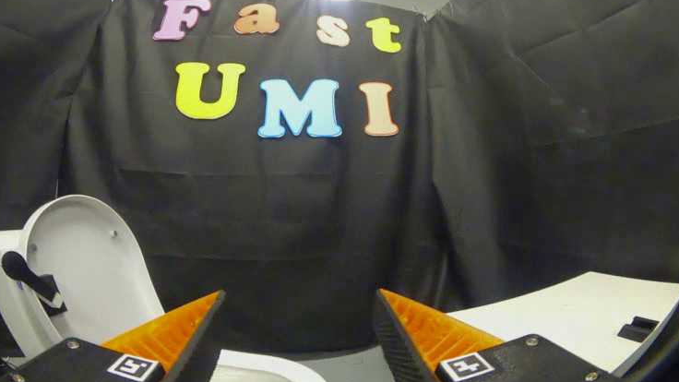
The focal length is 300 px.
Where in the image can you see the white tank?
(2, 277)

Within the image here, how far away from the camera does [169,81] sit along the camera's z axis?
4.023 feet

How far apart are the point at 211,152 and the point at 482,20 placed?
1447mm

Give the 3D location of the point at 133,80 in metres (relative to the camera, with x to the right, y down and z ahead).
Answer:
(-1.008, -0.611, 1.141)

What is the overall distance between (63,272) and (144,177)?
0.900 m

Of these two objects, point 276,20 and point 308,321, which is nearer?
point 308,321

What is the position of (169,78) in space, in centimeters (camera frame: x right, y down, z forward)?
(-83.6, -63.0, 122.9)

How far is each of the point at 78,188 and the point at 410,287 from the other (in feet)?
5.244

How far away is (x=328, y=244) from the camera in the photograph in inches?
51.07

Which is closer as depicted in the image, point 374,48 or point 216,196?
point 216,196

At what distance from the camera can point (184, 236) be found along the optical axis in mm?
1132

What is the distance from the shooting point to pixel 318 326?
1221 mm

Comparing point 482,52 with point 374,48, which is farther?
point 374,48

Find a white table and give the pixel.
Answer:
(578, 314)

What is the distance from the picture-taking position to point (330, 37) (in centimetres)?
151.6

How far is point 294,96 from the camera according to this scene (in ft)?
4.560

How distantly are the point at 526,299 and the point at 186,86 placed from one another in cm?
162.2

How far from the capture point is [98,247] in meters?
0.450

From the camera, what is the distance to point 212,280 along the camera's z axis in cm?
113.5
